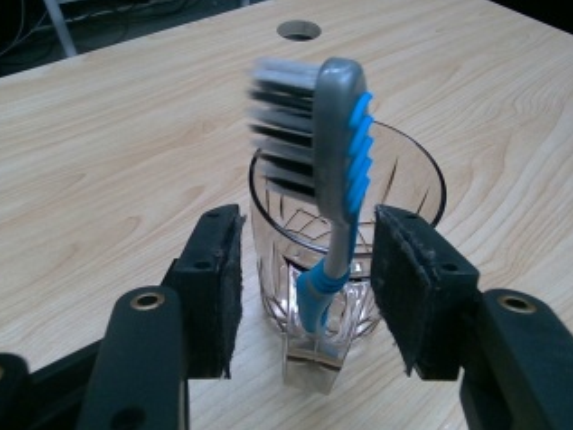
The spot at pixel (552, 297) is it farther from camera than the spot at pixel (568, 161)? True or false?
false
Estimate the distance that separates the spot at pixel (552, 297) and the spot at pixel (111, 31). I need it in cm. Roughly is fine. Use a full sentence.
Measured point to point, the spot at pixel (552, 297) and the spot at pixel (111, 31) are 197 cm apart.
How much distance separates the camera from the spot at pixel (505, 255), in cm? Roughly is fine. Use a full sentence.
The distance from the camera to the spot at pixel (505, 255) is 26 cm.
